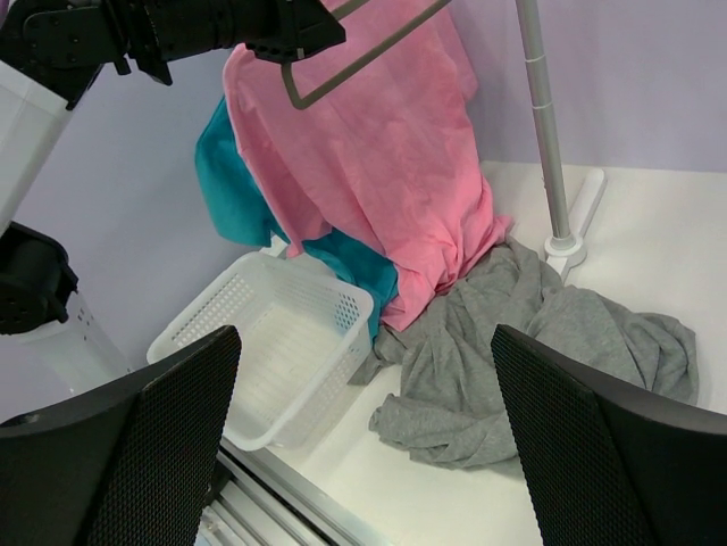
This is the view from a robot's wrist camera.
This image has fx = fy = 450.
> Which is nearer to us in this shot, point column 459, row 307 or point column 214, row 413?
point column 214, row 413
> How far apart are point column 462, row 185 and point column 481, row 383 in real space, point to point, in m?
0.343
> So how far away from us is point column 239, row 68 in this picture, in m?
0.574
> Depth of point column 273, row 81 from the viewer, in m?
0.601
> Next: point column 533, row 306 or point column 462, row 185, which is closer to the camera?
point column 533, row 306
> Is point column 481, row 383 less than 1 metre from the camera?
Yes
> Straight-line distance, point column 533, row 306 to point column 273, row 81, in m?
0.463
